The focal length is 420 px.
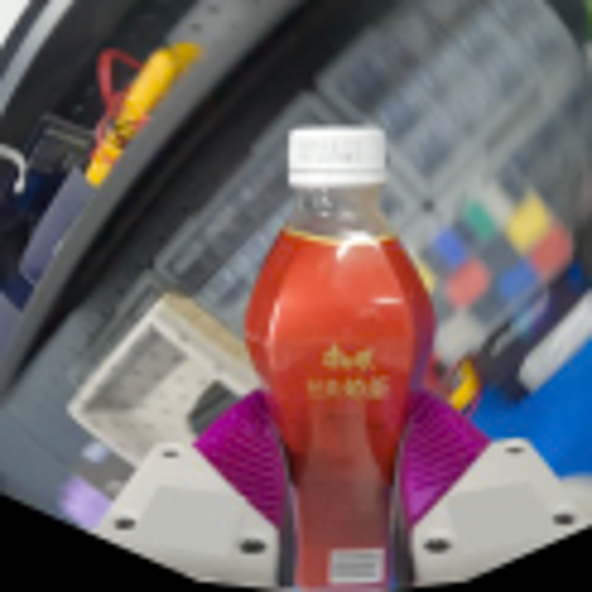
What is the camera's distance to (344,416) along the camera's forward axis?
0.108 metres

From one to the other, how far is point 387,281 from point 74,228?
329mm

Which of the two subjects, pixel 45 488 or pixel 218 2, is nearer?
pixel 218 2

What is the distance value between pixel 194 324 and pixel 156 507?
40.7 cm

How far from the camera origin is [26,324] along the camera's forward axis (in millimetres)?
393

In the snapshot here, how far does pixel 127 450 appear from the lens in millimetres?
546

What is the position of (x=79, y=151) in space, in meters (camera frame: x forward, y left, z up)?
(0.512, 0.312, 0.187)

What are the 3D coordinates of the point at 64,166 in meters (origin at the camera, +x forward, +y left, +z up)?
(0.521, 0.340, 0.169)

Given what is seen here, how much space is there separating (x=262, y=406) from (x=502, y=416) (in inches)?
15.44

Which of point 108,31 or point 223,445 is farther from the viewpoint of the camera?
point 108,31

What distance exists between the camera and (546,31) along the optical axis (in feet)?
1.144

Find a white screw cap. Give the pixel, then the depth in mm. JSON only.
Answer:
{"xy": [339, 156], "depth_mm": 95}

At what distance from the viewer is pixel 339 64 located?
385 mm

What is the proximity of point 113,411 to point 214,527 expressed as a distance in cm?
57.4

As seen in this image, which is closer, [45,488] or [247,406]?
[247,406]

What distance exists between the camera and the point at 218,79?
0.284m

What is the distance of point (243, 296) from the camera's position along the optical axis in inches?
20.43

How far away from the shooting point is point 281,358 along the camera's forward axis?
0.338 ft

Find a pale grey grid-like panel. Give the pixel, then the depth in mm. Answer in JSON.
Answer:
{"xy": [469, 89], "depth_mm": 391}

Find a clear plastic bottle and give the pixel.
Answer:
(339,353)
